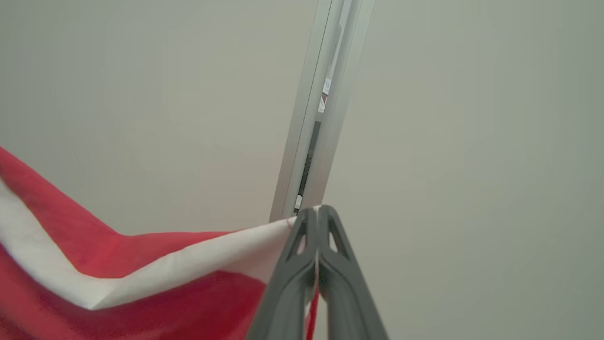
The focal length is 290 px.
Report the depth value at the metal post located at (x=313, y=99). 17.2 inches.
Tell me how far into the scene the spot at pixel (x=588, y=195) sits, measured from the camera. 16.0 inches.
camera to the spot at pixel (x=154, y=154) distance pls 18.7 inches.
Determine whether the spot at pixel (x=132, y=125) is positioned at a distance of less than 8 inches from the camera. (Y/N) N.
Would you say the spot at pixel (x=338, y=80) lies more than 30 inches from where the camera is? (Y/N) N.
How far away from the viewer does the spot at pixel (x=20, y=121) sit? 19.1 inches.
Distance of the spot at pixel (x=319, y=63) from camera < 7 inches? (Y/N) N.
